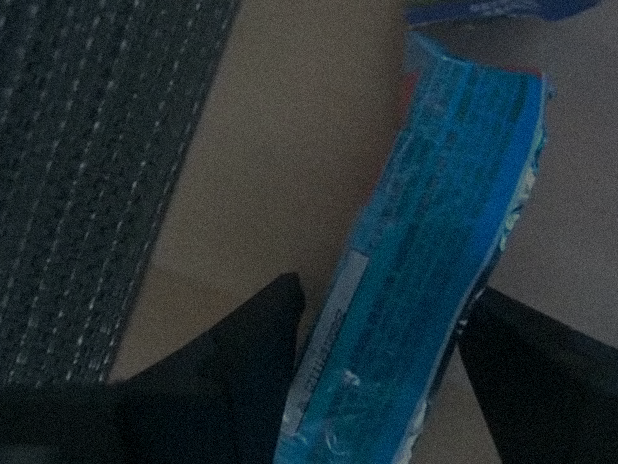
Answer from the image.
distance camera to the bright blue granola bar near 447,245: 8.1cm
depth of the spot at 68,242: 10.1cm
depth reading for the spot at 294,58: 9.3cm
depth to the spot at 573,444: 6.0cm
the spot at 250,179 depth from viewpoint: 9.8cm
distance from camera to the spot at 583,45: 9.2cm
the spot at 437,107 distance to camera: 8.3cm
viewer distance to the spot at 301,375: 9.1cm
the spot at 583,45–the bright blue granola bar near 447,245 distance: 6.0cm
